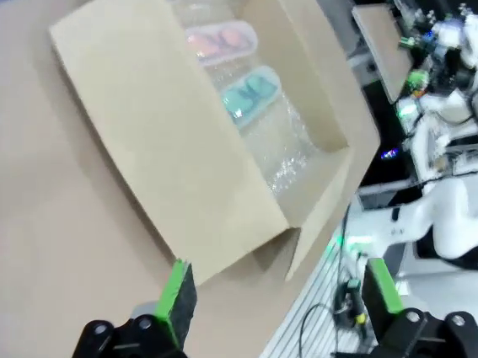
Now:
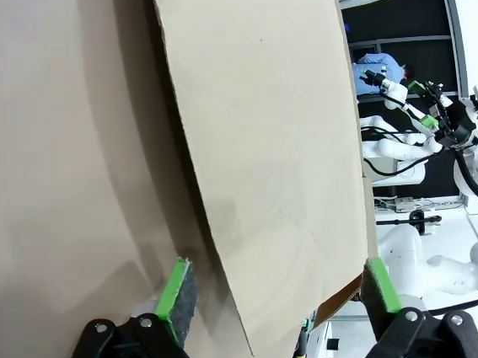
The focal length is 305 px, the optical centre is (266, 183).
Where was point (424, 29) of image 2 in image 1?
out of view
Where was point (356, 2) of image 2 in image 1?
out of view
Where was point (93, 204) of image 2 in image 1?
[92, 213]
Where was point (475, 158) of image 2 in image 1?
out of view
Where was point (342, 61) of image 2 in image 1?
[211, 100]
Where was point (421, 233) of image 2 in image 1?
out of view
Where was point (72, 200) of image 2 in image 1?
[82, 213]
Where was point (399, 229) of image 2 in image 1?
[441, 185]
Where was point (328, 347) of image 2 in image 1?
hidden
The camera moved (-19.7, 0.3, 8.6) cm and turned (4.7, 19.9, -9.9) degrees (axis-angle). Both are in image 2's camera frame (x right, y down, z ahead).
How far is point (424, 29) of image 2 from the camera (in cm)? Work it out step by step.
Same point in image 1: out of view, so can't triangulate
Depth ≈ 370.9 cm
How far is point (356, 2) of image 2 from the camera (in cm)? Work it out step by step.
Same point in image 1: out of view, so can't triangulate
Depth ≈ 239.8 cm
